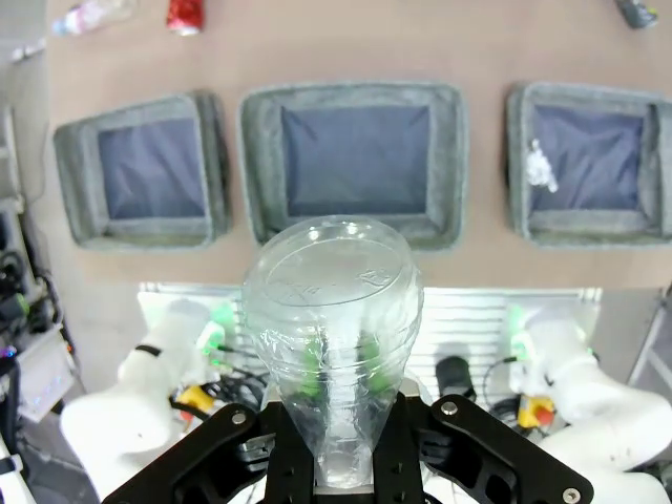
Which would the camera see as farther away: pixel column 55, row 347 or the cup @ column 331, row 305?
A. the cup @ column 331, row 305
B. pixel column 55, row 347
B
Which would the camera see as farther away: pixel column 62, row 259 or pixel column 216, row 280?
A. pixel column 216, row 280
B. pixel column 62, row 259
B
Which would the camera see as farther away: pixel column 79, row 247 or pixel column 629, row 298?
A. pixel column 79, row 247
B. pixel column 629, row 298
B
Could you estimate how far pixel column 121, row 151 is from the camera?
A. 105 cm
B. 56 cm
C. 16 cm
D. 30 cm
B
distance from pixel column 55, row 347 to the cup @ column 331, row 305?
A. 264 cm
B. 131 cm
A
